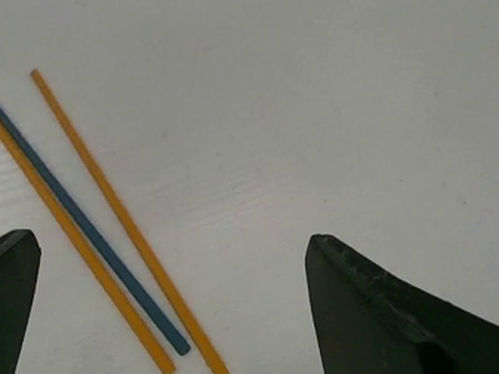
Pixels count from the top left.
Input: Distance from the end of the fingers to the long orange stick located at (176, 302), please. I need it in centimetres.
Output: approx. 15.4 centimeters
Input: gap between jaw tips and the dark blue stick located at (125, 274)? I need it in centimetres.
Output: approx. 15.0 centimeters
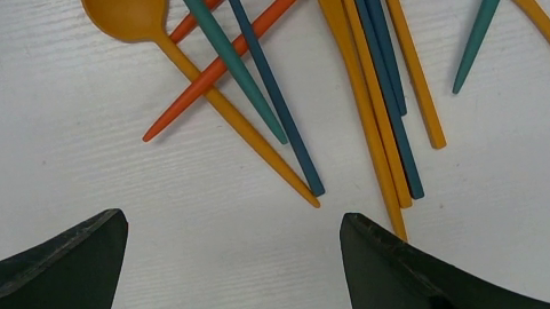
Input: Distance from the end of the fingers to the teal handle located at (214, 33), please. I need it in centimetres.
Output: approx. 11.6 centimeters
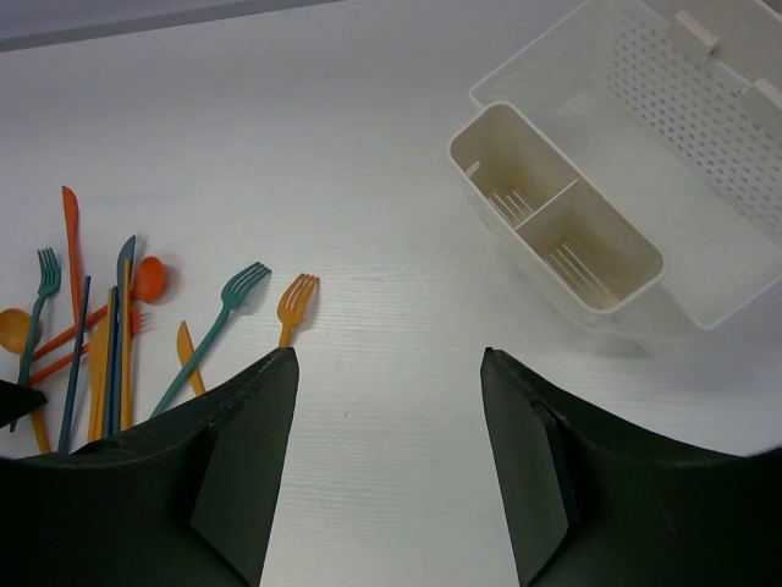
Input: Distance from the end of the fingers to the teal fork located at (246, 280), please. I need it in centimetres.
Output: approx. 29.7 centimeters
